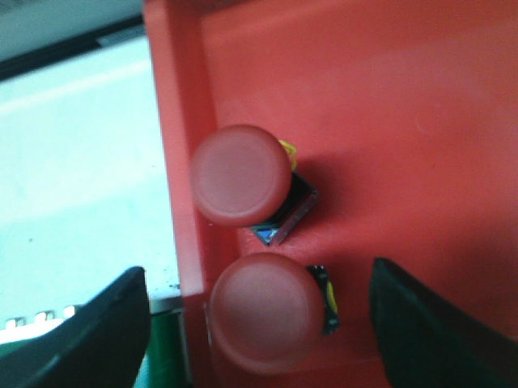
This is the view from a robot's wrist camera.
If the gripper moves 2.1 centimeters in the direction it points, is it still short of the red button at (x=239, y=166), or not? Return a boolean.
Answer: true
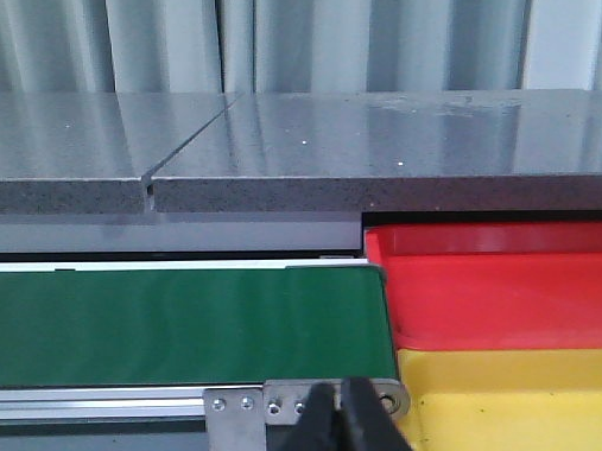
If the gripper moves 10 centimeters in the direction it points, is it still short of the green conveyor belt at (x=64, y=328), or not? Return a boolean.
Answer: true
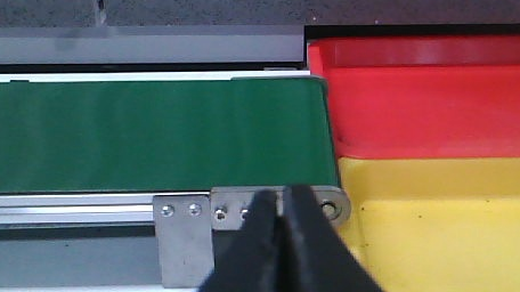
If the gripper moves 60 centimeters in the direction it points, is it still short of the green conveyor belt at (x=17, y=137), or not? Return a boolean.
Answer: false
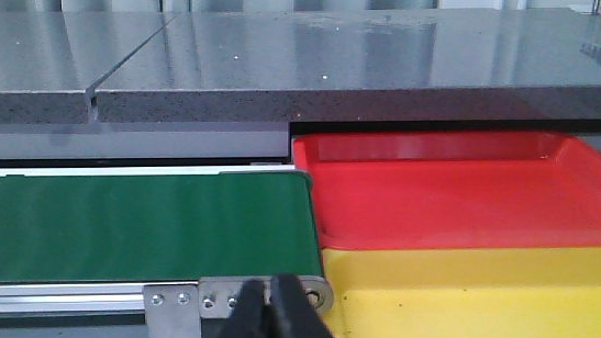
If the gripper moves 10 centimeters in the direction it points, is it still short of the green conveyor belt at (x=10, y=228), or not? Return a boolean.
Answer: true
